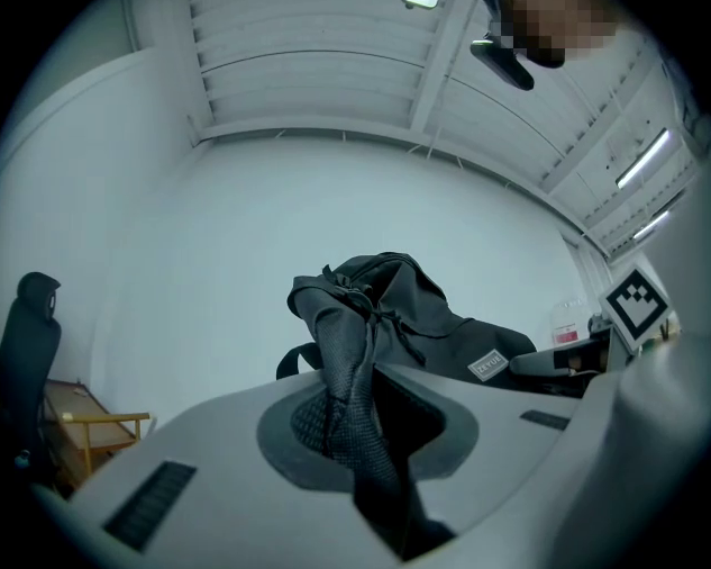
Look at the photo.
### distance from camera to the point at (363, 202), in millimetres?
875 millimetres

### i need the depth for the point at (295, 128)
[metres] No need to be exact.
1.08 metres

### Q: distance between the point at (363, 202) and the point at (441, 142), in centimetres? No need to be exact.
99 centimetres

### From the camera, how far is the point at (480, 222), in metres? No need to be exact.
0.98 metres

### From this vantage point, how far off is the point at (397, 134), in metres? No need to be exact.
1.05 metres

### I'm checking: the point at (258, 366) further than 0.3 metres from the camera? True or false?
true

